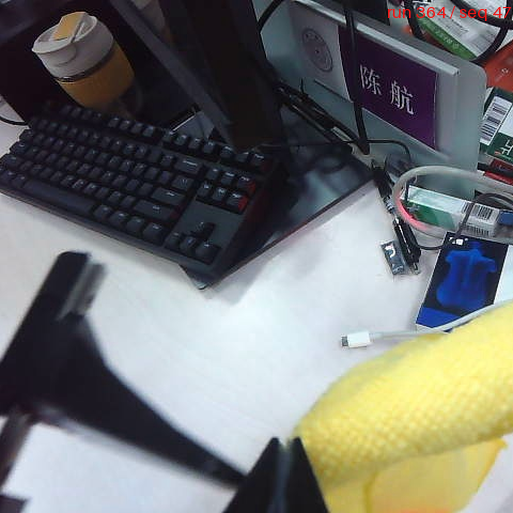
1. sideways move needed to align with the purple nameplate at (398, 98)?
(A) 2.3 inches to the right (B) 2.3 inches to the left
(A) 2.3 inches to the right
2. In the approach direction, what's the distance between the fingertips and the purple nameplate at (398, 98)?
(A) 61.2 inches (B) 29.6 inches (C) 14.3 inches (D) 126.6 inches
(C) 14.3 inches
